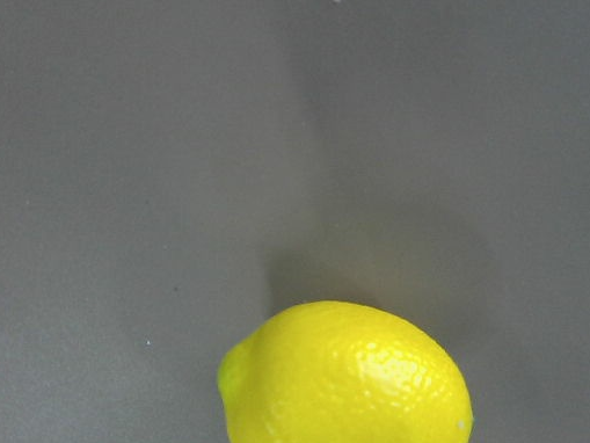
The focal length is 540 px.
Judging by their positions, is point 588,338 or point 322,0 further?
point 588,338

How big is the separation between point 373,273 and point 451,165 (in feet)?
0.167

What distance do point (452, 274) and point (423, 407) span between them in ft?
0.212

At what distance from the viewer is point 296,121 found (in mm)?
190

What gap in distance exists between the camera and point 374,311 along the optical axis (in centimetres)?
18.5

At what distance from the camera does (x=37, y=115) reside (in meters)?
0.185

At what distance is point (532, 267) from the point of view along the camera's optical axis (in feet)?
0.698

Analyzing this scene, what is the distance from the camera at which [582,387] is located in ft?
0.764

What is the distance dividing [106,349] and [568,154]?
0.193m

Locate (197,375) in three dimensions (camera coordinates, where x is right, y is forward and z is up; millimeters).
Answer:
(-39, 220, -62)

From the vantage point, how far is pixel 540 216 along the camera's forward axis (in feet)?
0.676

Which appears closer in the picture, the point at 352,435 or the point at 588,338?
the point at 352,435

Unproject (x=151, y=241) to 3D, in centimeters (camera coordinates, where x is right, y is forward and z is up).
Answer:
(-5.3, 20.1, -0.7)

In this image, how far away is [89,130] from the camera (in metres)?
0.188

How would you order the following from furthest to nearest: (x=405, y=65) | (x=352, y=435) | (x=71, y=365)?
1. (x=71, y=365)
2. (x=405, y=65)
3. (x=352, y=435)

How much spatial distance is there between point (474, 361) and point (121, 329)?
5.69 inches

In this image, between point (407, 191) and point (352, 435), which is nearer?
point (352, 435)

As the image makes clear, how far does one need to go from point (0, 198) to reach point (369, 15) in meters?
0.142

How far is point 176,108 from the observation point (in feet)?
0.613

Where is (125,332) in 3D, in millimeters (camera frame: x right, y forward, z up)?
(-65, 212, -43)

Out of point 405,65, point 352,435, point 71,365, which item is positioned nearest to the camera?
point 352,435

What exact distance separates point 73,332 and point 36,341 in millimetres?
15

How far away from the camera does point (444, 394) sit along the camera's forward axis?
0.555 feet
